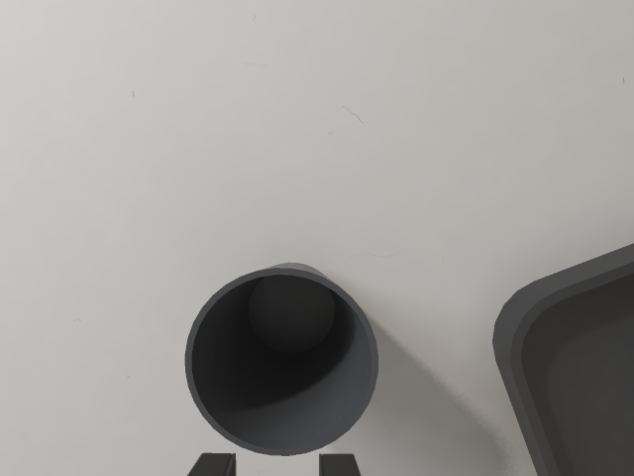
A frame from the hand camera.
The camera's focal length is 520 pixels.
[request] By how much should the gripper move forward to bring its tips level with the cup in cm?
[reply] 19.3cm
[request] Gripper fingertips — closer to the spot at pixel (316, 306) or the spot at pixel (590, 177)?
[reply] the spot at pixel (316, 306)
[request] Project the fingertip-to-spot at pixel (296, 328) vector onto the approach axis: how long is it in cm?
[reply] 20.6cm
